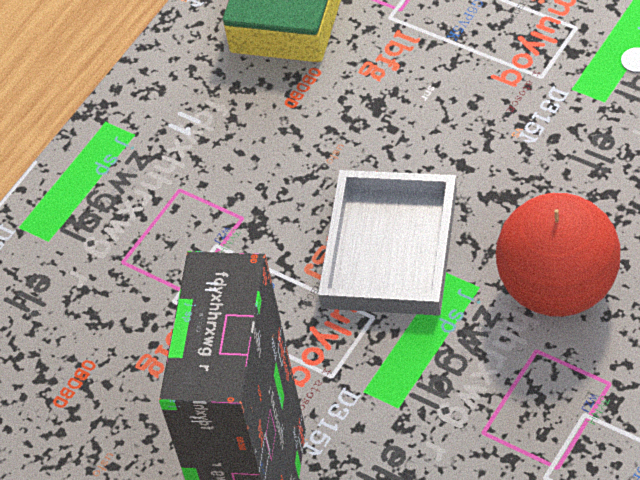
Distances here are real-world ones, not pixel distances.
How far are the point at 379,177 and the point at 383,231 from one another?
37 millimetres

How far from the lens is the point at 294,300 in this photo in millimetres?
1340

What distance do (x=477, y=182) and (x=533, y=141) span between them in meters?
0.05

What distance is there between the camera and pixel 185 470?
1.14m

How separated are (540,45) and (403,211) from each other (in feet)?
0.55

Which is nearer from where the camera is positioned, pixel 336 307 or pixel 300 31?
pixel 336 307

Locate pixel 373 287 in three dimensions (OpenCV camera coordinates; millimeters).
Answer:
(34, 30, 1335)

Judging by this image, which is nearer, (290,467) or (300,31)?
(290,467)

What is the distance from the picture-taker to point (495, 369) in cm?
129.3

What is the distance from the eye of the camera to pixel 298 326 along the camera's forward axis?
4.356 ft

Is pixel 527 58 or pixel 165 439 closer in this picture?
pixel 165 439

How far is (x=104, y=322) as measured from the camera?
1346 millimetres

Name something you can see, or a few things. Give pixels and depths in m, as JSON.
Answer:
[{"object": "box", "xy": [231, 374], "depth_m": 1.087}]

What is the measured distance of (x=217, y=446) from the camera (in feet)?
3.66

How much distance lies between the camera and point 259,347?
112.2 centimetres

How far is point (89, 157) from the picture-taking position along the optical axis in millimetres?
1427

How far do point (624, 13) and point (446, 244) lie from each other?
23.5 cm

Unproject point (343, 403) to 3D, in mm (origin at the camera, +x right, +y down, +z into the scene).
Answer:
(14, 100, 1291)
